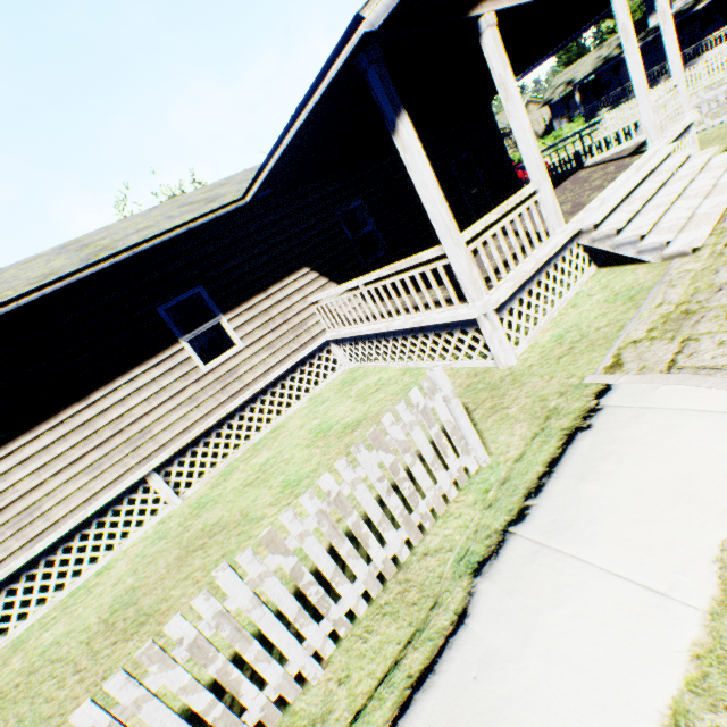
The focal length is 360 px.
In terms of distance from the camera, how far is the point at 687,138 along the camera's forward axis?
32.3 feet

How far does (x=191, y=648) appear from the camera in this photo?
8.01 feet

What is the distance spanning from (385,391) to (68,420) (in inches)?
230

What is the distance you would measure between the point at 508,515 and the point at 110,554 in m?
7.57

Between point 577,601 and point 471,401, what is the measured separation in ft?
10.0

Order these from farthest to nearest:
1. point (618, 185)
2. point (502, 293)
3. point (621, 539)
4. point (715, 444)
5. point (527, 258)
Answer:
1. point (618, 185)
2. point (527, 258)
3. point (502, 293)
4. point (715, 444)
5. point (621, 539)

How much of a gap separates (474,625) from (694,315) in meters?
4.36

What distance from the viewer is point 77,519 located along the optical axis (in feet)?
21.6

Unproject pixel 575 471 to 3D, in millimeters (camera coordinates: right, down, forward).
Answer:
(1891, 968, 3244)

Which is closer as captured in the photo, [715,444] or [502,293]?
[715,444]

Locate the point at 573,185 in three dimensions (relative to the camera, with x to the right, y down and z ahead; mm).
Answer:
(5779, -4902, 10023)

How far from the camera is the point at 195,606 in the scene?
8.07ft

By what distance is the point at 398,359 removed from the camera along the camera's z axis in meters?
7.78

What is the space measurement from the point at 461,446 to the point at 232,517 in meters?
4.16

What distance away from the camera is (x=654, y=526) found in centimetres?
254

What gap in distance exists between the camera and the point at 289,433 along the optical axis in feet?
25.8

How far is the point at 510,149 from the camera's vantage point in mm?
44906

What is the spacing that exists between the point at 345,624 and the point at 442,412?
2044 mm

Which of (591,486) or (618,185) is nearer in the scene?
(591,486)

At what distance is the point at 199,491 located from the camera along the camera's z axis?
7.64 metres

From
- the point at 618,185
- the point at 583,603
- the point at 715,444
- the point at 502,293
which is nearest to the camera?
the point at 583,603

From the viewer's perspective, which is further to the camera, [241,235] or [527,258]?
[241,235]

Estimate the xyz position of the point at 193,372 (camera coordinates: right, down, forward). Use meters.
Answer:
(-3.61, 0.18, 7.73)
